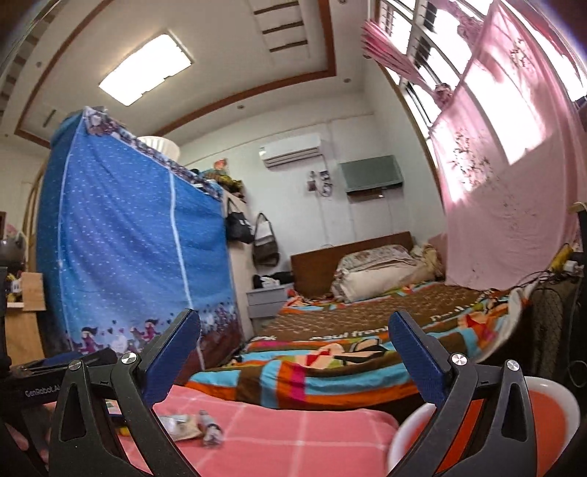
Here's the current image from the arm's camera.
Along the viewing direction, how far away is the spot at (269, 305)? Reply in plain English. The spot at (269, 305) sits 2.16m from the camera.
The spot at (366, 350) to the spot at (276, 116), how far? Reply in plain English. The estimated distance from the spot at (276, 116) to the spot at (366, 350) is 3.21m.
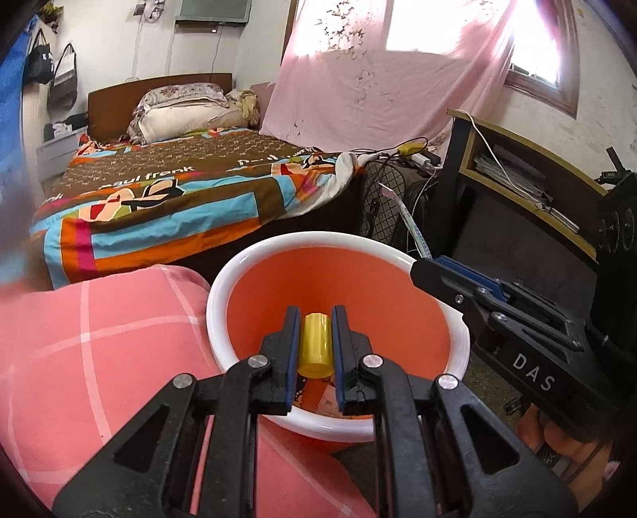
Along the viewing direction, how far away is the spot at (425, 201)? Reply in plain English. The spot at (425, 201) sits 0.63m from the camera.
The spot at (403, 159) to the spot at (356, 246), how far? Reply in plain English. The estimated distance from the spot at (356, 246) to the spot at (403, 159) is 0.53m.
